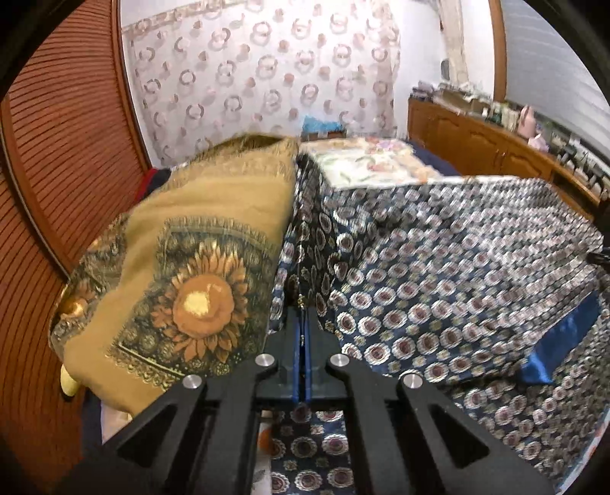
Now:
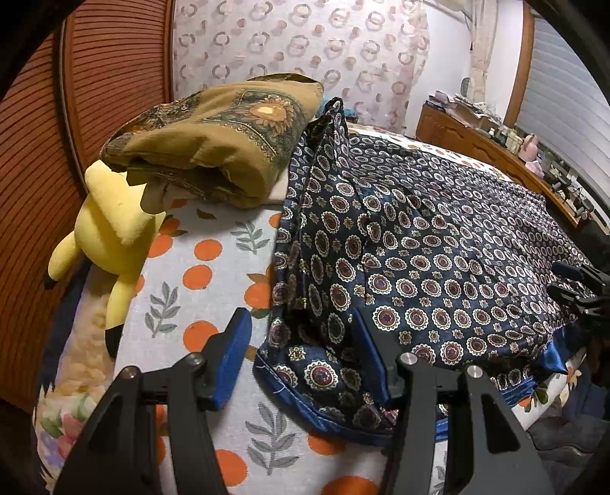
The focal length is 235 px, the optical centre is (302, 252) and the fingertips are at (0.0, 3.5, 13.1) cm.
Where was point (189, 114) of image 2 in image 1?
[120, 266]
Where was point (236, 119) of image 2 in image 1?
[154, 353]
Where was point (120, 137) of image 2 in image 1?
[58, 327]
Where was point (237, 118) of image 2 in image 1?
[157, 349]
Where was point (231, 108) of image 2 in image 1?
[150, 297]
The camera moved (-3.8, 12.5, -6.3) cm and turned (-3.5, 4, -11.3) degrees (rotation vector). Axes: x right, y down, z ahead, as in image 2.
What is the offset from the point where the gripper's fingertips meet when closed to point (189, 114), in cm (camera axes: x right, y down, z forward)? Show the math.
In image 1: (120, 266)
Lens distortion: too large to triangulate
Depth ≈ 20.5 cm
Right of the camera ≈ -12.6 cm
Down from the camera ≈ -15.5 cm
From the fingertips = (right, down, depth) - fingertips = (-12.6, -15.5, 20.5) - (0.0, 3.5, 13.1) = (-12.6, -19.0, 7.4) cm
Would the fingertips close on that exact spot? no
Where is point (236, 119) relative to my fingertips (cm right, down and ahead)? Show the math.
In image 1: (154, 353)
Lens distortion: too large to triangulate
Depth ≈ 15.1 cm
Right of the camera ≈ -5.0 cm
Down from the camera ≈ -10.0 cm
From the fingertips = (right, down, depth) - fingertips = (-5.0, -10.0, 15.1) - (0.0, 3.5, 13.1) = (-5.0, -13.5, 2.0) cm
Would the fingertips close on that exact spot? no
